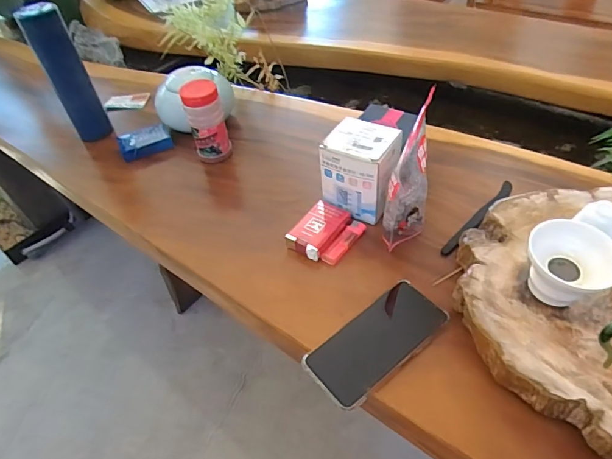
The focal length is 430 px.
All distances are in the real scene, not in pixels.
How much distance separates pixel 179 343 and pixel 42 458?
1.301ft

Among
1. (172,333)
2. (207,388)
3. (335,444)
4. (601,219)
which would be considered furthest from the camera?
(172,333)

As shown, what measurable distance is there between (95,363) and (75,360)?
2.37 inches

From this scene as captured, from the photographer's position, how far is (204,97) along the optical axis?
0.670m

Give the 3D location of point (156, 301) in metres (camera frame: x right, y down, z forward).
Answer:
(-0.444, 0.214, 1.297)

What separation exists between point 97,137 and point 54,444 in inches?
29.53

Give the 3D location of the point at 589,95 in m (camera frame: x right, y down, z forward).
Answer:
(0.521, -0.246, 0.773)

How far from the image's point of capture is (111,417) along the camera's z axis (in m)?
1.100

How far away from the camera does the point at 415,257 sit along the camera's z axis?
55.4 cm

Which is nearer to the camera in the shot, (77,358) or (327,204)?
(327,204)

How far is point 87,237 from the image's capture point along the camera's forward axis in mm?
1537

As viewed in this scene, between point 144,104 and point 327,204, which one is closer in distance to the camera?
point 327,204

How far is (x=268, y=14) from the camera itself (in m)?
1.167

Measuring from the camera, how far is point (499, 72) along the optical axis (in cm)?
86.0

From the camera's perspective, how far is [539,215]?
0.518m

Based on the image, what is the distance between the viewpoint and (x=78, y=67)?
74.7 centimetres

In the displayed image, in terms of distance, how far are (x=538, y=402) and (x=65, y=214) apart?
1579mm

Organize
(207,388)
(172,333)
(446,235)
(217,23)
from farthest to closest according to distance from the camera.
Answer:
(172,333) → (207,388) → (217,23) → (446,235)

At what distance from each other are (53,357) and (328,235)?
1.050m

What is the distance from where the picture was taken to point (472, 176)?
0.636 meters

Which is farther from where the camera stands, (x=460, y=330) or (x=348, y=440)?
(x=348, y=440)

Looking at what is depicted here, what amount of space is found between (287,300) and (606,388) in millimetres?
332

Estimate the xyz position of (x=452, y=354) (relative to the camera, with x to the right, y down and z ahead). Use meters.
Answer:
(0.156, 0.133, 0.453)
